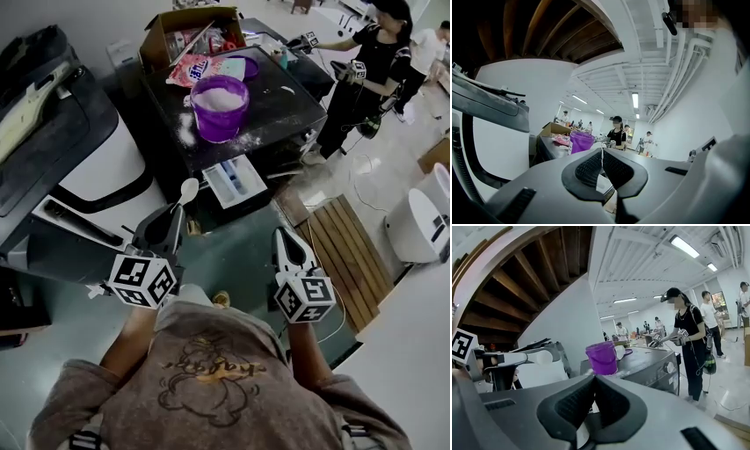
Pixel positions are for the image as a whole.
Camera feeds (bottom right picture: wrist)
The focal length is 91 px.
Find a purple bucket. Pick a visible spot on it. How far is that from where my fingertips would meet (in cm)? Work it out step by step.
Where the fingertips would meet: at (591, 373), depth ≈ 10.7 cm
Purple bucket: at (601, 357), depth ≈ 43.9 cm
Forward = object depth − fingertip depth = 43.9 − 10.7 = 33.2 cm
Right of the fingertips ≈ 2.4 cm
Down from the fingertips ≈ 8.3 cm
Total distance = √(forward² + right² + down²) = √(33.2² + 2.4² + 8.3²) = 34.3 cm
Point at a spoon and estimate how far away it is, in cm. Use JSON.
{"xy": [539, 357], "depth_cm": 22.4}
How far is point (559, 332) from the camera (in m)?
1.68
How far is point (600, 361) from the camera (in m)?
0.44
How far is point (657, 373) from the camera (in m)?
0.41
